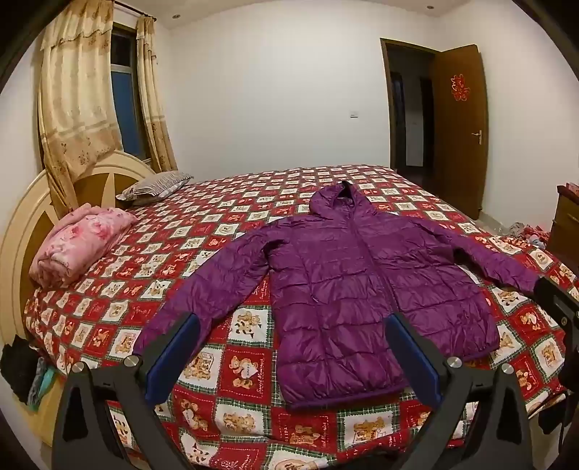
Please identify which of pixel column 363, row 388 and pixel column 295, row 115 is nearest the camera.
1) pixel column 295, row 115
2) pixel column 363, row 388

2

Please identify which of pixel column 303, row 141 and pixel column 163, row 118 is nearest the camera.
1) pixel column 163, row 118
2) pixel column 303, row 141

1

Please identify which of pixel column 207, row 398 and pixel column 383, row 213 is nearest the camera.
1) pixel column 207, row 398
2) pixel column 383, row 213

1

